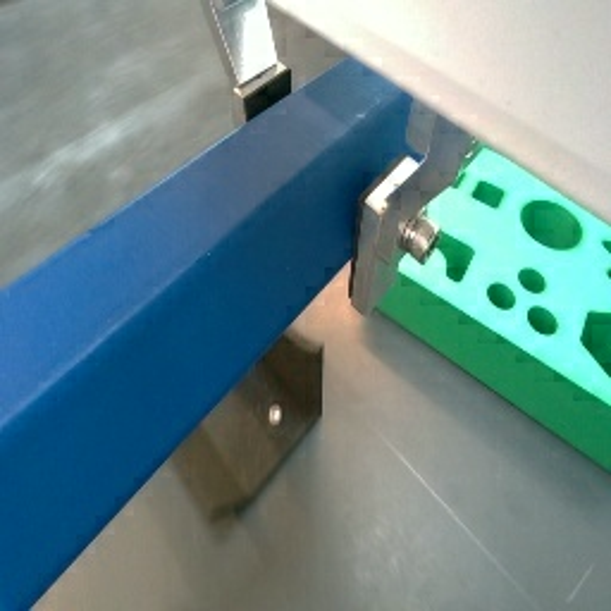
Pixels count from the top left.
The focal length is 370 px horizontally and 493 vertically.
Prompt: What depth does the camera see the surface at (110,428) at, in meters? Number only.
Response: 0.085

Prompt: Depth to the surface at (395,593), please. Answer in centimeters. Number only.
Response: 24.3

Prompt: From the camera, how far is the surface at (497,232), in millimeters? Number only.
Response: 332

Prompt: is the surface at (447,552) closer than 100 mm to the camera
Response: no

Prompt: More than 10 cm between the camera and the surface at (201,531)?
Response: yes

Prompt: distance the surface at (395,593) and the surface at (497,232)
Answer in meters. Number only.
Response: 0.240

